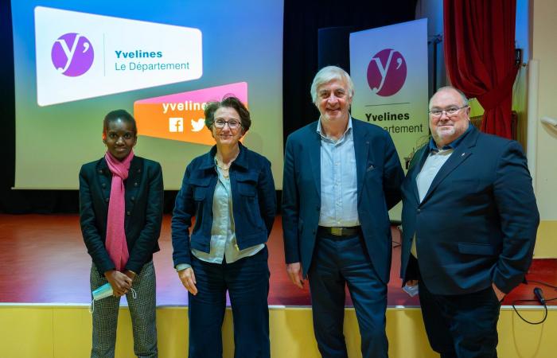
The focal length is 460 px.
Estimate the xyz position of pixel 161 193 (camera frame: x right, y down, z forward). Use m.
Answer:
(-0.52, 0.07, 2.04)

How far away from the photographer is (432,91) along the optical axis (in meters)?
5.12

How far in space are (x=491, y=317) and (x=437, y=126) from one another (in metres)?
0.72

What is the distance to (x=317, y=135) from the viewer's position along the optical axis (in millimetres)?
1882

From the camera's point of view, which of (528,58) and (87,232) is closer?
(87,232)

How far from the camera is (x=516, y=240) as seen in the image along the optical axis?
1.53 m

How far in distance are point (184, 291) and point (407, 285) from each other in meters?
1.36

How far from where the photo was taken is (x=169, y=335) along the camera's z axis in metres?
2.32

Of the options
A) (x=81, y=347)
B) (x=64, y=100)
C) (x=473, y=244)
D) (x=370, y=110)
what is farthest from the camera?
(x=64, y=100)

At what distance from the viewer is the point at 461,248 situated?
163 centimetres

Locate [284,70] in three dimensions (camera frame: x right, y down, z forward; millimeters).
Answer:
(77, -1392, 5867)

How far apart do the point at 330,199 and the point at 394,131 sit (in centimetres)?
291

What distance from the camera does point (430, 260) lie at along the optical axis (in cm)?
169

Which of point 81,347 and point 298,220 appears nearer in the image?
point 298,220

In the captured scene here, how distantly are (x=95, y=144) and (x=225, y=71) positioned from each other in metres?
1.82

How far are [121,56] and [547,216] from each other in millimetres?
4484

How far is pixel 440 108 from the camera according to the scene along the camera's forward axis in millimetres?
1684

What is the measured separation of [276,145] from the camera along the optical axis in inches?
215

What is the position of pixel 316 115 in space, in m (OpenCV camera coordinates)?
(0.49, -0.82, 5.93)

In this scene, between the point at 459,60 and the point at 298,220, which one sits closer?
the point at 298,220

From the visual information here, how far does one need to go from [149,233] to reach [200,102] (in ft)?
11.6

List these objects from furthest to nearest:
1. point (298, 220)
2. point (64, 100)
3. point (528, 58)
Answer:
1. point (64, 100)
2. point (528, 58)
3. point (298, 220)

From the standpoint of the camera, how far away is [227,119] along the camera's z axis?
1.81 metres
